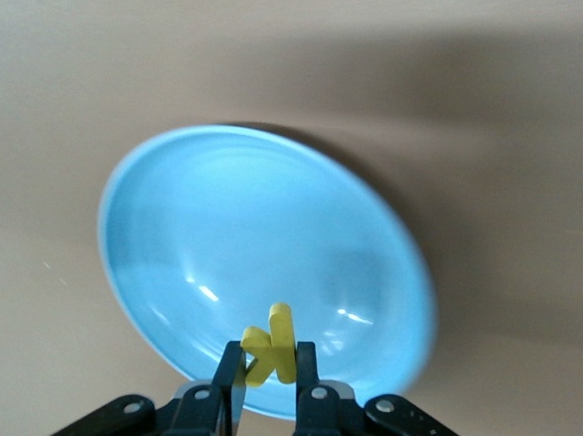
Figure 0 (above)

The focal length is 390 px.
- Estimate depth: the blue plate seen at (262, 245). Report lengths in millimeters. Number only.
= 221
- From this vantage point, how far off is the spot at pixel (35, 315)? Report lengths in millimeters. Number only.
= 349
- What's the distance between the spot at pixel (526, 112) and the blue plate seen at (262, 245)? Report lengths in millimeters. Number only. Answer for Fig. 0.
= 143
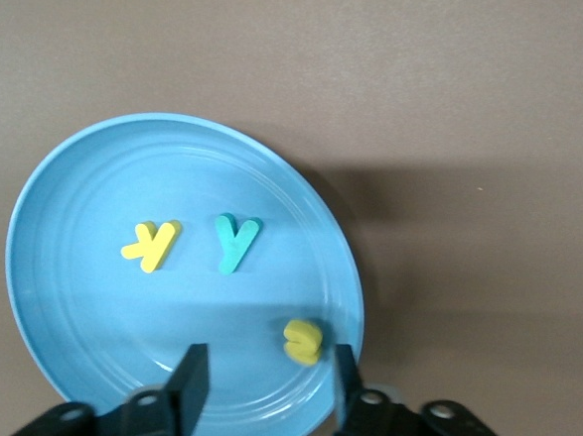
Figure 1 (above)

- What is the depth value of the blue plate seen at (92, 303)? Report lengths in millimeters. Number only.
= 227
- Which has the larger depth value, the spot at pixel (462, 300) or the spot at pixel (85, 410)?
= spot at pixel (462, 300)
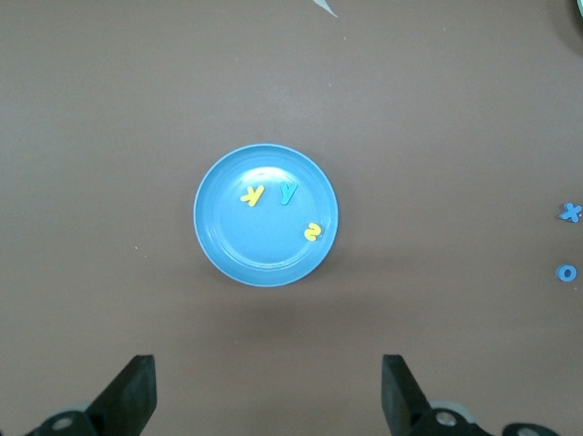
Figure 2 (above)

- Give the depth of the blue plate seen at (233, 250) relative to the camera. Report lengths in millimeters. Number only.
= 547
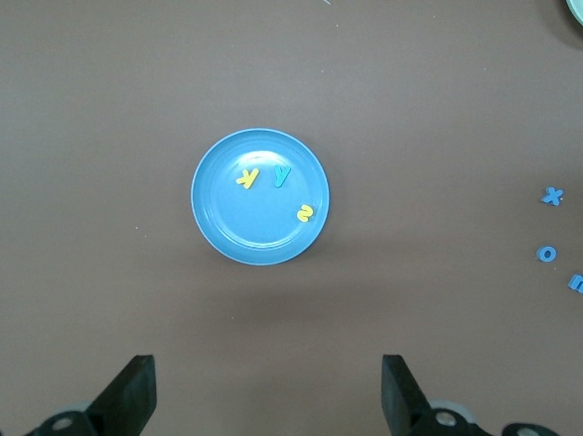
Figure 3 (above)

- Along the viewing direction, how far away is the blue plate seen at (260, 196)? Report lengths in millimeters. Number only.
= 569
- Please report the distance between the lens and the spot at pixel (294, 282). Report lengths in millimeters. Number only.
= 593
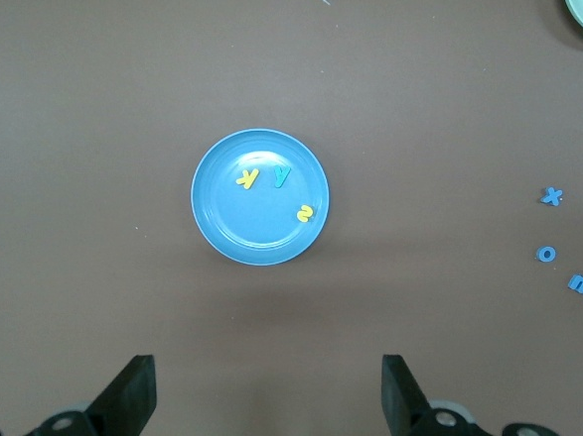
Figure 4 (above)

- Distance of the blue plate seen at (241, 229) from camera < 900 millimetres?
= Yes.
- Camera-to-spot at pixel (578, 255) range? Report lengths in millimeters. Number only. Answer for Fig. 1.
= 182
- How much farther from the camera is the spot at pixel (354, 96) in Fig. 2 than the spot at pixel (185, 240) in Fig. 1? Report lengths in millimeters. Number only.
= 321
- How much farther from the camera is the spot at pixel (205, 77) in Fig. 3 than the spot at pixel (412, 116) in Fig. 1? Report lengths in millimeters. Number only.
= 370
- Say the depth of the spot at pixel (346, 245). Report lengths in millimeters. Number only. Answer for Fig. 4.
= 584
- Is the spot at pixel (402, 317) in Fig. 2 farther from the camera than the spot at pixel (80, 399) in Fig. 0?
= Yes.
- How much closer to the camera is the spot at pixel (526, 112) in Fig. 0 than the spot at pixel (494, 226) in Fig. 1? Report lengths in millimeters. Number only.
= 30
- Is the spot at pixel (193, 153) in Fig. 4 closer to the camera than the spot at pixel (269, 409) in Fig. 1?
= No.
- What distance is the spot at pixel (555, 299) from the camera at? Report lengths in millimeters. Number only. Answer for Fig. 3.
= 590
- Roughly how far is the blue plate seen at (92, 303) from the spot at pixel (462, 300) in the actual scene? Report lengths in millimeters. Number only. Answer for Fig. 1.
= 208
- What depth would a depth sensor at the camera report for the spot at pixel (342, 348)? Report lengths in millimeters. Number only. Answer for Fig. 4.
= 606
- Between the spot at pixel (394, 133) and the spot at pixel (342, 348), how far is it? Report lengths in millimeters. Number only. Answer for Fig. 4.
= 341
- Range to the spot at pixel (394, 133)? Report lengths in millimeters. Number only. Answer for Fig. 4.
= 559
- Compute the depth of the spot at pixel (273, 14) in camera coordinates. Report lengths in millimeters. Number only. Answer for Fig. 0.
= 170
